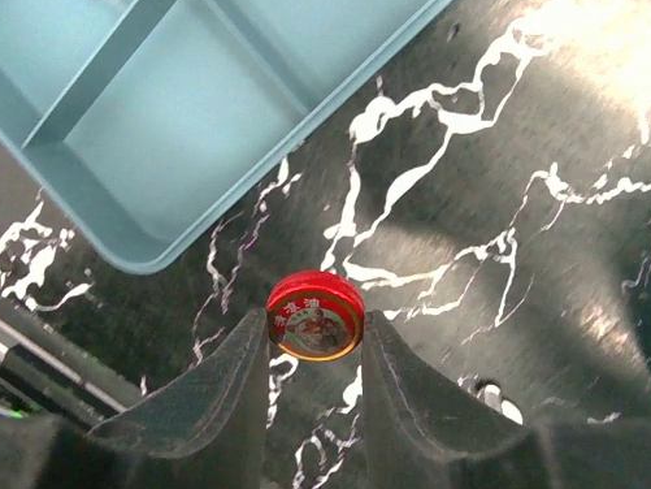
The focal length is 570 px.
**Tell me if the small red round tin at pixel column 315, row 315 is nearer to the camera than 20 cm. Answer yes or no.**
Yes

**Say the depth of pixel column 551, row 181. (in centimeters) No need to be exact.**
21 cm

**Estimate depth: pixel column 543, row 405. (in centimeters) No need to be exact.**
24 cm

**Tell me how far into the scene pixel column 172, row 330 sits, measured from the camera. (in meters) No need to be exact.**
0.28 m

